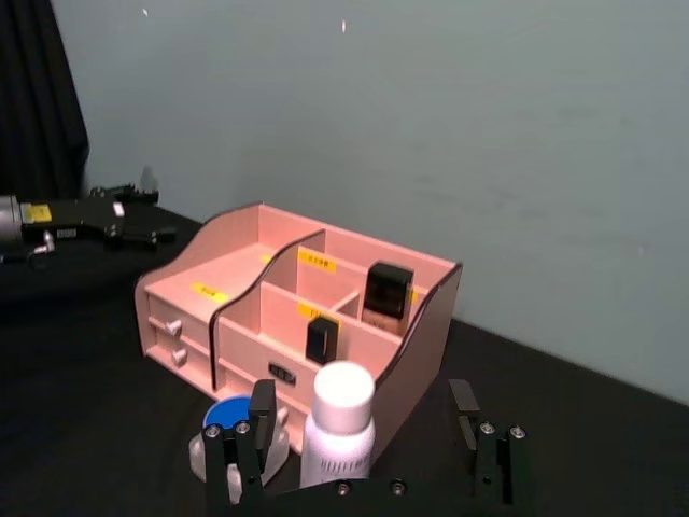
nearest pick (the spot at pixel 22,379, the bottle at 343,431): The bottle at 343,431
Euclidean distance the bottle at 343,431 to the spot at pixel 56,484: 246 mm
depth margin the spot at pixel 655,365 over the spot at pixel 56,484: 169 mm
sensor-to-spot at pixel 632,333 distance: 492 mm
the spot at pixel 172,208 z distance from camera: 907 mm
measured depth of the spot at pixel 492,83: 491 mm
